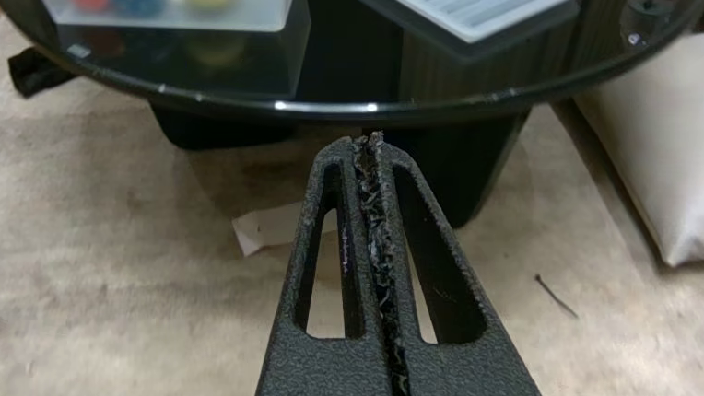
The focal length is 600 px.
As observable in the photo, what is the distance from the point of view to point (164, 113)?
98.7cm

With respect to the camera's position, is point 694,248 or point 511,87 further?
point 694,248

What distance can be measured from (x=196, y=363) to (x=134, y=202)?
1.062 ft

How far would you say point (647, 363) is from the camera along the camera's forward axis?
81.4 cm

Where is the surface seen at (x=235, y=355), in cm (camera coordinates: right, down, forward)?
(-15.4, 20.5, 78.7)

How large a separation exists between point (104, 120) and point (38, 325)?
0.45 metres

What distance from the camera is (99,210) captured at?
954 millimetres

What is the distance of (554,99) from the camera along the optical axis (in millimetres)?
529

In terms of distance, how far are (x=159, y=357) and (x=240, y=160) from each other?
38.4 cm

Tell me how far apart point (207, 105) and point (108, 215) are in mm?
533

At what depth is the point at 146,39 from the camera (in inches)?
22.25

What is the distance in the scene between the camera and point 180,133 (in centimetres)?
102.5

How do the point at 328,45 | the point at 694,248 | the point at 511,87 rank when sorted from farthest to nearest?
the point at 694,248 → the point at 328,45 → the point at 511,87

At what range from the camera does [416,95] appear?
0.51 metres

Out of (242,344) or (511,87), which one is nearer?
(511,87)

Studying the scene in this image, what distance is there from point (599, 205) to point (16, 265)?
0.91m

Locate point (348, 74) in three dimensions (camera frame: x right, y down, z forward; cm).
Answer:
(-0.4, -11.0, 52.9)

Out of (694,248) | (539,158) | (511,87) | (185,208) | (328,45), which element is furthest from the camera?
(539,158)

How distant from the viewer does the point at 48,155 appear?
3.407 feet

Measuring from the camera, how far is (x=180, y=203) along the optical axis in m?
0.97

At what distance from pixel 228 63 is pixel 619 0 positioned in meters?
0.40

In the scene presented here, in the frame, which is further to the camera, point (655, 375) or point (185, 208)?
point (185, 208)

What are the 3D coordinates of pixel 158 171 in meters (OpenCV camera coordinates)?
(-0.336, -0.047, 1.019)
